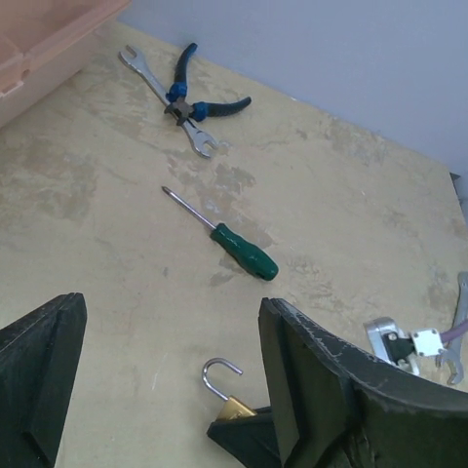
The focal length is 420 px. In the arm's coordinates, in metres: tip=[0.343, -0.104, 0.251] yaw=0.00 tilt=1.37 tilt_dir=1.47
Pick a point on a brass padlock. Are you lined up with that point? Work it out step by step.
Brass padlock: pixel (234, 409)
Where the gripper would land if lowered straight down: (43, 393)
Offset right in the image ≈ 0.159 m
Offset up in the image ≈ -0.007 m
Image right, in the arm's axes = (cos(yaw), sin(yaw)) = (cos(0.00), sin(0.00)) = (1.000, 0.000)
Image up, in the arm's axes = (-sin(yaw), cos(yaw)) = (0.000, 1.000)
Move = offset right · image right + offset up · image up = 0.159 · (1.000, 0.000) + (-0.007) · (0.000, 1.000) = (0.159, -0.007) m
New position = tip + move = (0.343, -0.104) + (0.159, -0.007) = (0.502, -0.111) m
Distance to move = √(0.159² + (-0.007)²) = 0.159 m
Lined up (within 0.02 m)? 0.159 ≥ 0.02, so no
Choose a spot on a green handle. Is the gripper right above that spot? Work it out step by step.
Green handle: pixel (252, 257)
Where the gripper would land if lowered straight down: (43, 393)
Offset right in the image ≈ 0.194 m
Offset up in the image ≈ 0.153 m
Image right, in the arm's axes = (cos(yaw), sin(yaw)) = (cos(0.00), sin(0.00)) = (1.000, 0.000)
Image up, in the arm's axes = (-sin(yaw), cos(yaw)) = (0.000, 1.000)
Move = offset right · image right + offset up · image up = 0.194 · (1.000, 0.000) + 0.153 · (0.000, 1.000) = (0.194, 0.153) m
New position = tip + move = (0.343, -0.104) + (0.194, 0.153) = (0.537, 0.049) m
Distance to move = √(0.194² + 0.153²) = 0.247 m
Lined up (within 0.02 m)? 0.247 ≥ 0.02, so no
